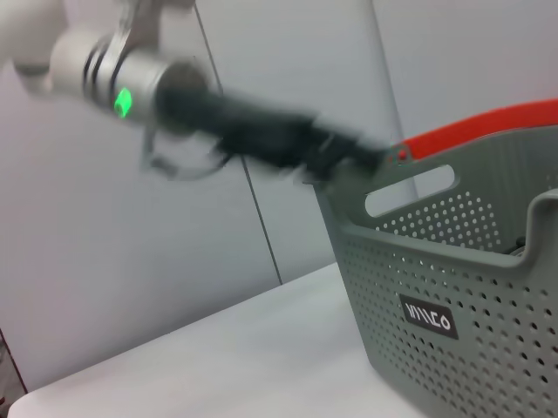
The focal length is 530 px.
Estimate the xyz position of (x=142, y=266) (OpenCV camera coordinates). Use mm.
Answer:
(-213, 85, 796)

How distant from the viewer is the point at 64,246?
29.66 inches

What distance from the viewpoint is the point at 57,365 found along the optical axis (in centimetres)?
76.4

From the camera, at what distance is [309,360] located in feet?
1.881

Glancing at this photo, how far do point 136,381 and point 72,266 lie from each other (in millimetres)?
209

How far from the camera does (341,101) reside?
0.868m

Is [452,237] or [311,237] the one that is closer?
[452,237]

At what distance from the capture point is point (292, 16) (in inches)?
32.40

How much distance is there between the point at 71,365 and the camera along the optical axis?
30.26 inches

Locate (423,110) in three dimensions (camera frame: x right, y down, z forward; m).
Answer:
(0.207, -0.150, 0.793)

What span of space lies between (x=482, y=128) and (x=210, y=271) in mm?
462

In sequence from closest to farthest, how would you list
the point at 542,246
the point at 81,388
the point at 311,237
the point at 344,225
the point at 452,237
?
the point at 542,246 < the point at 344,225 < the point at 452,237 < the point at 81,388 < the point at 311,237

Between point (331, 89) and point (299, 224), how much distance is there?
22.7 cm

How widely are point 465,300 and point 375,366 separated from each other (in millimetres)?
202

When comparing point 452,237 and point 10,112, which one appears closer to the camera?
point 452,237

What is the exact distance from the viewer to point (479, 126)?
56.3 cm

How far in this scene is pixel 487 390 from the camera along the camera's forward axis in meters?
0.327

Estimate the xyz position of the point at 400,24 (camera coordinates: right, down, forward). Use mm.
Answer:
(171, -274, 784)

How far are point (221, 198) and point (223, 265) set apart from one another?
0.106m

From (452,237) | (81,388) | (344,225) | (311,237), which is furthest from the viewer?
(311,237)

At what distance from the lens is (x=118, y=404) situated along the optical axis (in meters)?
0.608

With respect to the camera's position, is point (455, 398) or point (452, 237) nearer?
point (455, 398)

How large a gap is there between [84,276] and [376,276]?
508mm
